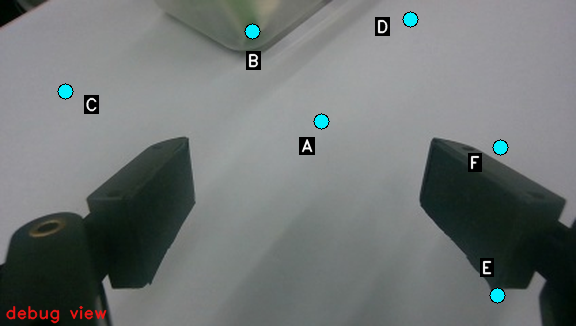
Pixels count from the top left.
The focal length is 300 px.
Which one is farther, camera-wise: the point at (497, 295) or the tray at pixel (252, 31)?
the tray at pixel (252, 31)
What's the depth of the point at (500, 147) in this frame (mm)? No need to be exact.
138 millimetres
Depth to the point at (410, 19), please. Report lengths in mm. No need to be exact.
199 millimetres
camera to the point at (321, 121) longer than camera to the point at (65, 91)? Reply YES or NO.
NO
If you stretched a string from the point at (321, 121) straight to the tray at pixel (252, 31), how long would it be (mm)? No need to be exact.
76 millimetres
